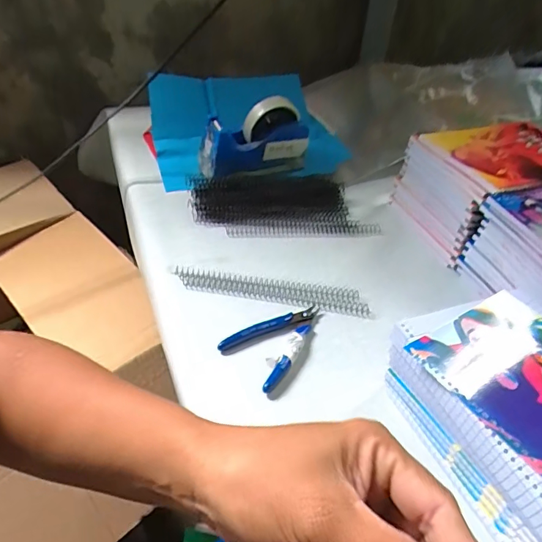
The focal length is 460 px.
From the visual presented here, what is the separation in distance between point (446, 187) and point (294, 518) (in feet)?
1.62

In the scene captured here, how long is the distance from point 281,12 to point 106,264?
61.9 cm

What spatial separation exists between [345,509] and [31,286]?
667mm

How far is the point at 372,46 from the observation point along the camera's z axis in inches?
41.83

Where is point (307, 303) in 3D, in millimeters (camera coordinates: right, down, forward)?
(41, 36, 519)

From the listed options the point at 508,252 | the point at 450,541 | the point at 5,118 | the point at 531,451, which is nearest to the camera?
the point at 450,541

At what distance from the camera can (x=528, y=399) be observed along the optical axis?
1.144 feet

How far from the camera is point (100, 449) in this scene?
23.4 centimetres

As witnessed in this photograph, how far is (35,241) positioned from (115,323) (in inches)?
8.98

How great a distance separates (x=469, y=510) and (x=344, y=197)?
1.406 ft

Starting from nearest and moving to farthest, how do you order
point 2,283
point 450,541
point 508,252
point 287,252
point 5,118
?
point 450,541 → point 508,252 → point 287,252 → point 2,283 → point 5,118

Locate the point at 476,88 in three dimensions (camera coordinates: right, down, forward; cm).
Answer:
(36.3, -32.2, 81.3)

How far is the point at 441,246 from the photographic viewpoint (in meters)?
0.60

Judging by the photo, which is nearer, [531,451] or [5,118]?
[531,451]

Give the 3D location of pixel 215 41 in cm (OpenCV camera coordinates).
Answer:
(-10.1, -41.4, 83.1)

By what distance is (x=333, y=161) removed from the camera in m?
0.81

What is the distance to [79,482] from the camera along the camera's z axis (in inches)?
10.60

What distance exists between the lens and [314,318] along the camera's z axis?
50.2 cm

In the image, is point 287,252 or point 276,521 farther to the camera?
point 287,252

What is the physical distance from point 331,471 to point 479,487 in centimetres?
24.2

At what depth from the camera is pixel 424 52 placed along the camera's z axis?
112.0 centimetres

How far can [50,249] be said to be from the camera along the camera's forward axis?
744 mm
